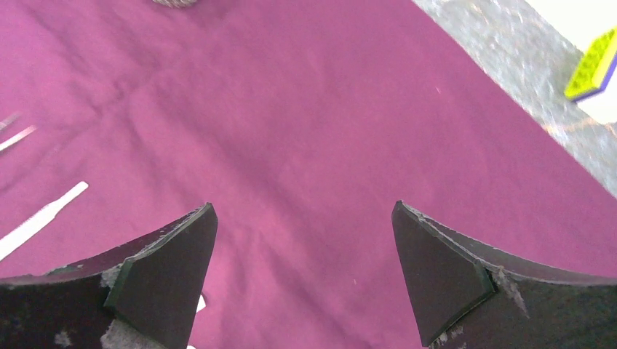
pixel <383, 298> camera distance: 283 mm
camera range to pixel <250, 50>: 307 mm
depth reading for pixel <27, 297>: 49 mm
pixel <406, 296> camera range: 287 mm
